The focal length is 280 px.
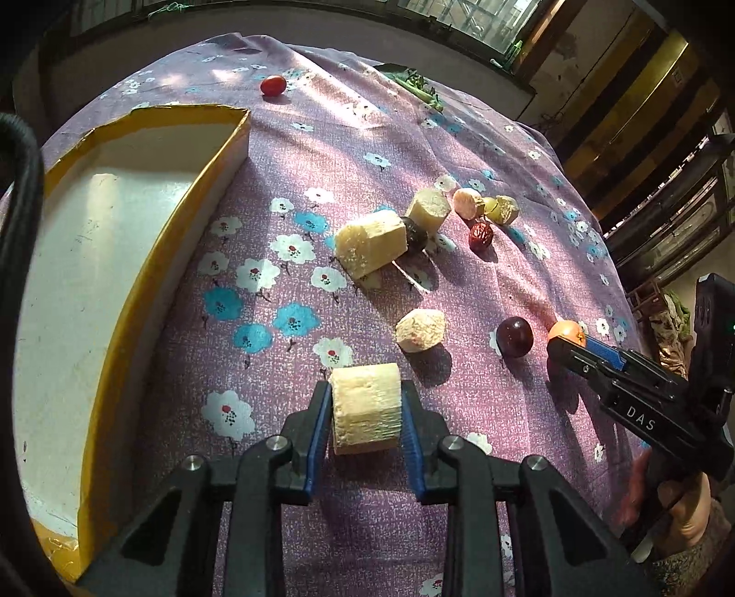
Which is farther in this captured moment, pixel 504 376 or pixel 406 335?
pixel 504 376

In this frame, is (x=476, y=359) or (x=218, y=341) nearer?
(x=218, y=341)

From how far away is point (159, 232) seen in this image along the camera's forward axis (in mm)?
142

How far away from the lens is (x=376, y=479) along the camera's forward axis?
12.4 cm

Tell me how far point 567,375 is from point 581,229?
306 millimetres

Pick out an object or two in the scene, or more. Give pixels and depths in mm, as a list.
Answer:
- yellow-rimmed cardboard box (152, 257): 88 mm
- pale sugarcane chunk (365, 409): 101 mm
- red cherry tomato (272, 85): 239 mm

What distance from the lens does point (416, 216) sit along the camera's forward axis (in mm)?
190

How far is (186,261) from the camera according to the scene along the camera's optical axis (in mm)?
132

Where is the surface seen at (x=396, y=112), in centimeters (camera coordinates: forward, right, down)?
(30.6, 4.5, -27.4)

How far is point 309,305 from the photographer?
15.5 cm

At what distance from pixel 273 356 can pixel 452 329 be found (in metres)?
0.110

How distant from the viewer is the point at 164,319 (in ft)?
0.381

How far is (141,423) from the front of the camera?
0.319 ft

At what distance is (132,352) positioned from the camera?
0.081 meters

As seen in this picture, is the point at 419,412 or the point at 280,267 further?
the point at 280,267

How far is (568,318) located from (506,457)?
16.5 centimetres

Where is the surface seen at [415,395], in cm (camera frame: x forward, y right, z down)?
(10.6, 2.0, 3.1)

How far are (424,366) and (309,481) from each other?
0.107m
